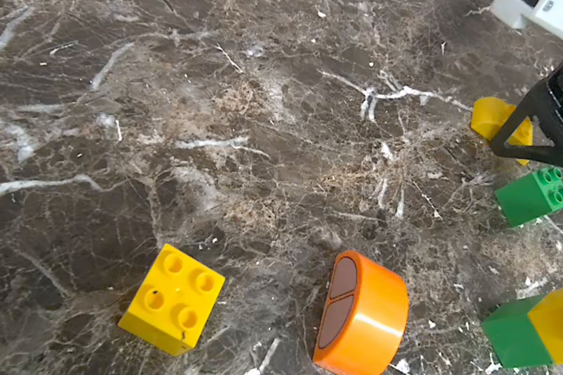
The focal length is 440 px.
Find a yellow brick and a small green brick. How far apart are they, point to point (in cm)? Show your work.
Yellow brick: pixel (172, 304), depth ≈ 18.6 cm
Small green brick: pixel (539, 195), depth ≈ 34.0 cm
Difference in the image plane ≈ 24.5 cm
Depth difference = 34.0 - 18.6 = 15.4 cm
Straight-line distance = sqrt(difference in the image plane^2 + depth difference^2) = sqrt(24.5^2 + 15.4^2) = 28.9 cm
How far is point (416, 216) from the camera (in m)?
0.322
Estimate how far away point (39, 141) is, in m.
0.227
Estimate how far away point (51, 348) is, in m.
0.194
